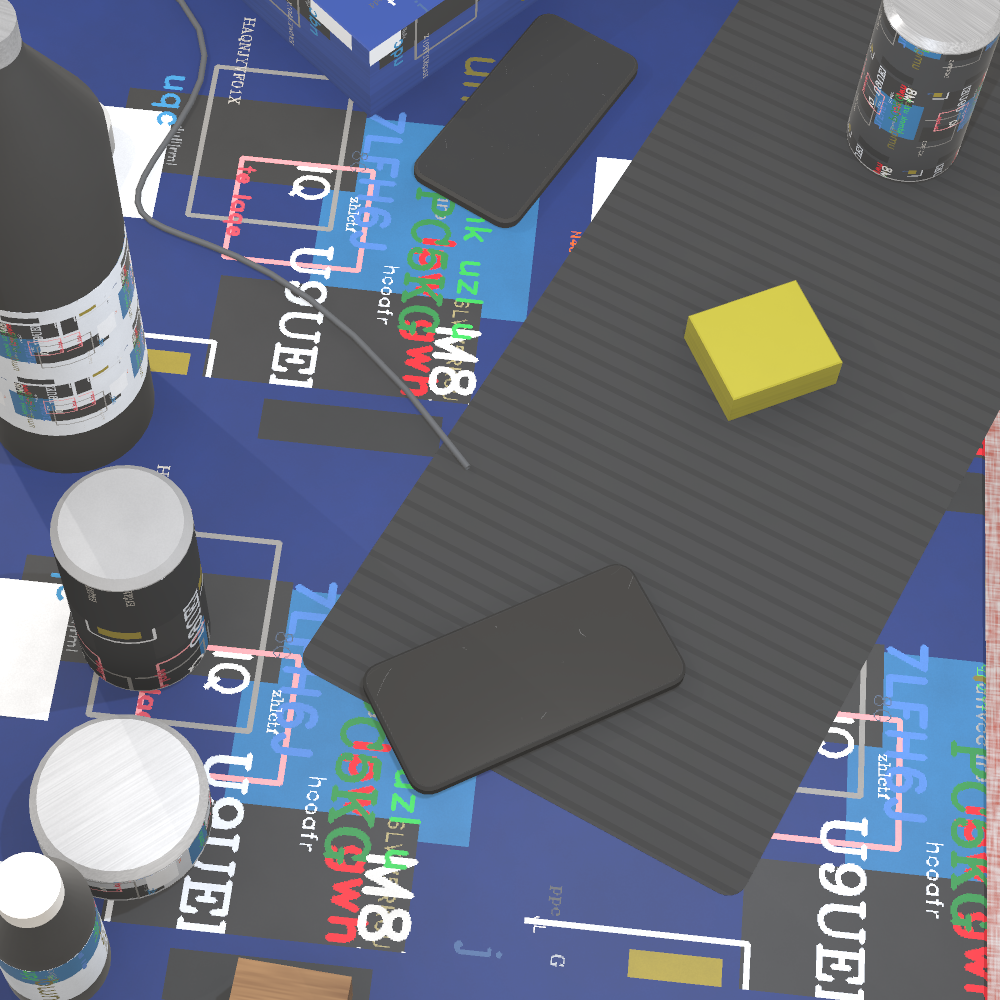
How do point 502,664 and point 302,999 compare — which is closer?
point 302,999

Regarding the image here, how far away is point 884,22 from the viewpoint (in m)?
1.232

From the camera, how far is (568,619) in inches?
46.07

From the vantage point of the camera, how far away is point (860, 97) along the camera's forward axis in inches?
50.88

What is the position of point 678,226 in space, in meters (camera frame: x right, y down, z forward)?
(0.101, -0.155, 1.299)

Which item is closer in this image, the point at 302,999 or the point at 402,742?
the point at 302,999

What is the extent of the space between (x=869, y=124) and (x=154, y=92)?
411mm

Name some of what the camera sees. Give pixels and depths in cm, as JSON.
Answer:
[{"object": "box", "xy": [762, 350], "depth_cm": 123.4}]

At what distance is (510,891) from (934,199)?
0.483 m

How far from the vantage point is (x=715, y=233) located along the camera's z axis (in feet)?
4.259

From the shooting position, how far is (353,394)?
4.063ft

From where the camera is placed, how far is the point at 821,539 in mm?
1208

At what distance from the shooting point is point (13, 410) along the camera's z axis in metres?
1.159

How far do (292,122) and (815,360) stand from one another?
33.6 cm

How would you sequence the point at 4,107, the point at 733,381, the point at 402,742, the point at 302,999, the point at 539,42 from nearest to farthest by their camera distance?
the point at 4,107 → the point at 302,999 → the point at 402,742 → the point at 733,381 → the point at 539,42

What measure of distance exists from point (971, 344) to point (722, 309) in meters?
0.143

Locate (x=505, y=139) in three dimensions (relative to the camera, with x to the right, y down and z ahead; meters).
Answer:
(0.003, -0.207, 1.314)

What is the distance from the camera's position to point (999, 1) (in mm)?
1229
